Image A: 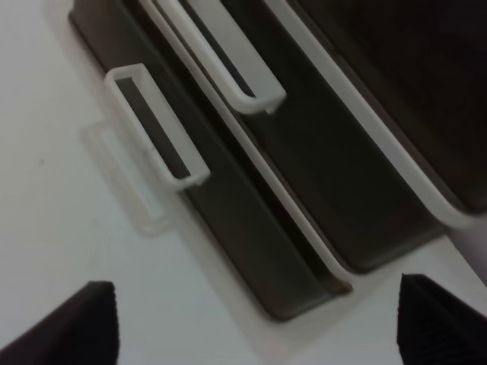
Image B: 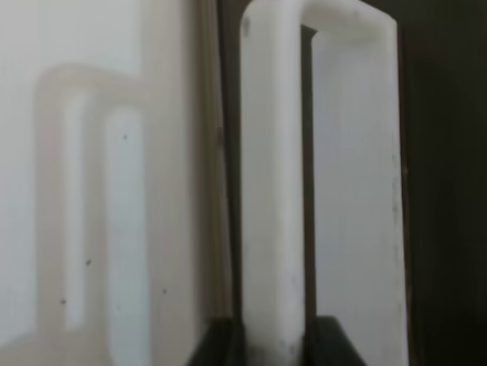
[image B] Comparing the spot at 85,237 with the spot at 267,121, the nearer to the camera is the spot at 267,121.
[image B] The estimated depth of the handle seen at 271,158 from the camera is 10.8 centimetres.
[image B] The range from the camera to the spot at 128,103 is 16.8 centimetres.
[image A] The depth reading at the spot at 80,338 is 9.8 centimetres.
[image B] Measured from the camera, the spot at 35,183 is 14.7 centimetres away.
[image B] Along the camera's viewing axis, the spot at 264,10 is 11.4 centimetres out.
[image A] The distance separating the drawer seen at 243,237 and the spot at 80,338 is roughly 26.3 centimetres.
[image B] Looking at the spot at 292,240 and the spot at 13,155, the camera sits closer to the spot at 292,240.
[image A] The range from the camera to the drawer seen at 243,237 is 35.8 centimetres.
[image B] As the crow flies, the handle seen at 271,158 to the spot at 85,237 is 6.4 centimetres.
